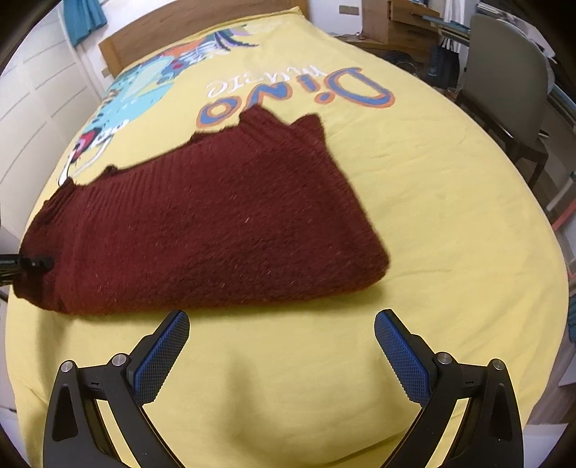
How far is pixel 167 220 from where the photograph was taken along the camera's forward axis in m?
0.188

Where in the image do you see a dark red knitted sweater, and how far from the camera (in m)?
[202, 215], 0.183 m

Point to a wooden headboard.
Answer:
(193, 18)

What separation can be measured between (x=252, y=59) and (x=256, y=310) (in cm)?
72.2

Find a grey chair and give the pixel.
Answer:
(504, 79)

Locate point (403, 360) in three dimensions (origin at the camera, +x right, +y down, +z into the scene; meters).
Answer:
(0.049, 0.047, 0.074)

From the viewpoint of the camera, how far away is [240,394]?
14.2cm

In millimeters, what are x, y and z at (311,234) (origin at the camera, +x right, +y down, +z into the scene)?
(20, -9, 168)

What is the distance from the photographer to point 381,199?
7.83 inches

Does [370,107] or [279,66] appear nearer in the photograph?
[370,107]

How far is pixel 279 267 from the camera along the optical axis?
162 mm

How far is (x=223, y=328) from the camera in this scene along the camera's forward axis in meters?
0.168

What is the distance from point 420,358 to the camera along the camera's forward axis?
0.212 ft

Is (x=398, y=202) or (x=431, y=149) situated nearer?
(x=398, y=202)

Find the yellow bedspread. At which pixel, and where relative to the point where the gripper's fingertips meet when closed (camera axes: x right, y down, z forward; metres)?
(432, 252), offset (0.132, -0.031, 0.039)

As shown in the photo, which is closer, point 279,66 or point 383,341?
point 383,341

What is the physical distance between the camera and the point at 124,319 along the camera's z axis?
17.5 cm

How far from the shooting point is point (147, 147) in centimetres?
31.0

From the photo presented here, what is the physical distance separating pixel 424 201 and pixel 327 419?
0.712ft

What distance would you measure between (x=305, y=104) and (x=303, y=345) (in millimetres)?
325

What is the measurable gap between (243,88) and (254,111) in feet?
0.698
